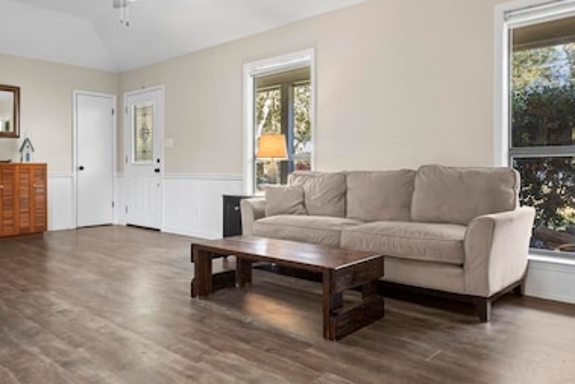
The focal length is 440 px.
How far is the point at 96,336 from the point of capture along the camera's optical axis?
94.5 inches

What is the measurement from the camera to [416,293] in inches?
140

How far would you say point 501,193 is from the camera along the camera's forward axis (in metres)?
3.47

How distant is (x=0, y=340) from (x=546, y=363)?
2.79 metres

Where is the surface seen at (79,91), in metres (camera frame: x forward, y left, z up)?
(6.39, 3.24, 1.56)

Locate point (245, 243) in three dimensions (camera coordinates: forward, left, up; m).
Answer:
(3.21, 0.32, -0.37)

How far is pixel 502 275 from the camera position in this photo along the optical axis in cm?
316

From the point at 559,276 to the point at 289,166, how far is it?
8.65 ft

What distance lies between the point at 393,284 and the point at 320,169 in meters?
1.53

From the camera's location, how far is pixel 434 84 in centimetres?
402

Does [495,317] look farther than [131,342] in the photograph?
Yes

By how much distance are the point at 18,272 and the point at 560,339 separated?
3.95 meters

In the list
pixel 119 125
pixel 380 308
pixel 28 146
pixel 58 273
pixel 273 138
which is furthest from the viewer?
pixel 119 125

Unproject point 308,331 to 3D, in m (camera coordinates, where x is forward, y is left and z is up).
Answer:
(2.66, -0.10, -0.80)

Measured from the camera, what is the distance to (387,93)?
4.28 meters

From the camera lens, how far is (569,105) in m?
3.60

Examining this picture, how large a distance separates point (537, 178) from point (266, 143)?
2301 millimetres

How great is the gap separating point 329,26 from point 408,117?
1282mm

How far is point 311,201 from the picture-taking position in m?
4.32

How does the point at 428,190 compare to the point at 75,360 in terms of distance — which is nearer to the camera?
the point at 75,360

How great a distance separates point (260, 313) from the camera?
9.62 ft

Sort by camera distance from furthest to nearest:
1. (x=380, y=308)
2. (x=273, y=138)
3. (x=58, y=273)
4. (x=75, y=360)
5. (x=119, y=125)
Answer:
(x=119, y=125)
(x=273, y=138)
(x=58, y=273)
(x=380, y=308)
(x=75, y=360)

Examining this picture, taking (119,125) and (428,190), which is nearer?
(428,190)
